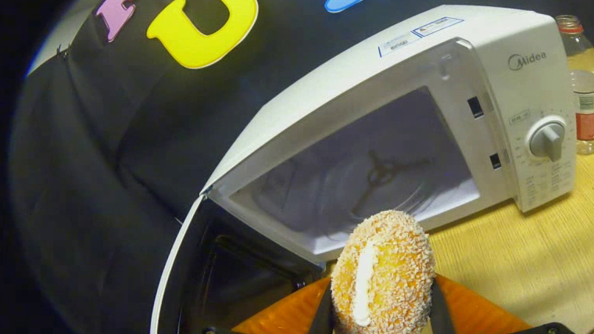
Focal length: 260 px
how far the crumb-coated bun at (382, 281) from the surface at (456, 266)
214 mm.
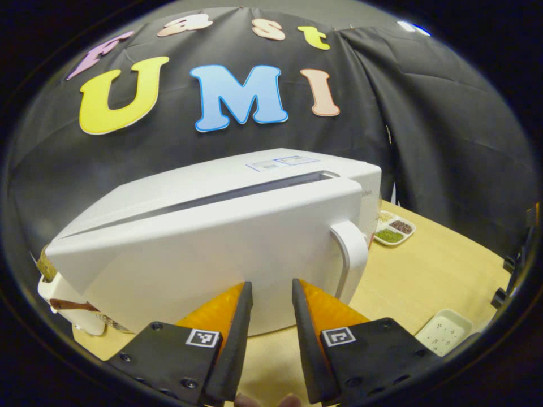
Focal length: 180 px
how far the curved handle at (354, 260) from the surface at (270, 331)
207 mm.
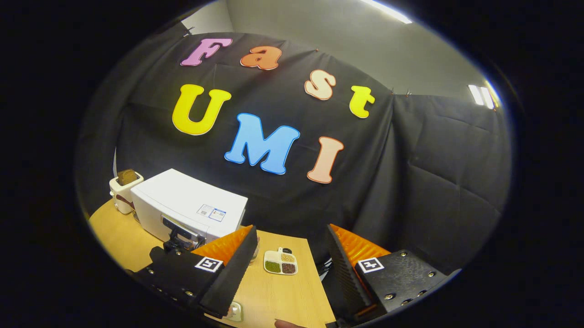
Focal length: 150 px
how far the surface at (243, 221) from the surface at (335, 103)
954 mm.
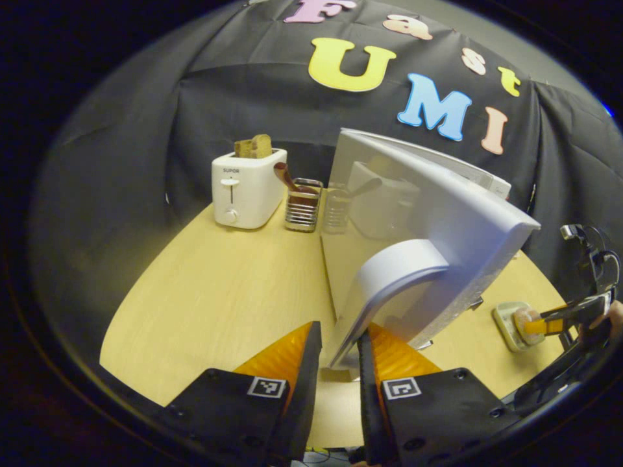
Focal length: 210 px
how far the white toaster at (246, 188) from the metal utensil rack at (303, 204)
128 mm.
